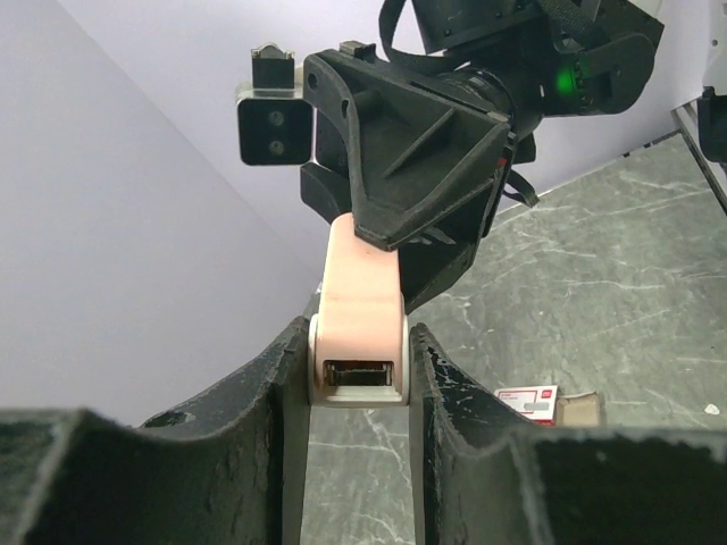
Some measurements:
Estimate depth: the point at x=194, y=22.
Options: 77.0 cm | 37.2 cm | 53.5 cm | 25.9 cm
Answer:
77.0 cm
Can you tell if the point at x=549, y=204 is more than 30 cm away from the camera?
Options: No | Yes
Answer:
Yes
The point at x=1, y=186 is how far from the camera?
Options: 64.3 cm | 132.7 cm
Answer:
64.3 cm
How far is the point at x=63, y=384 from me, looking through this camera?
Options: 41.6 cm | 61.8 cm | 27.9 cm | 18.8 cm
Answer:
61.8 cm
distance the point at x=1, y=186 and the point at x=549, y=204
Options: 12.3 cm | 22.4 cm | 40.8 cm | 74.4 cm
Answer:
74.4 cm
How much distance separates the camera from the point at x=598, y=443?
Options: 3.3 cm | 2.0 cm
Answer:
3.3 cm
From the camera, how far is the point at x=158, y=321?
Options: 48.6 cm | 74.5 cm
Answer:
74.5 cm
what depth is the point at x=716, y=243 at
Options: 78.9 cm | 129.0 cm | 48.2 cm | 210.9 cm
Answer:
48.2 cm
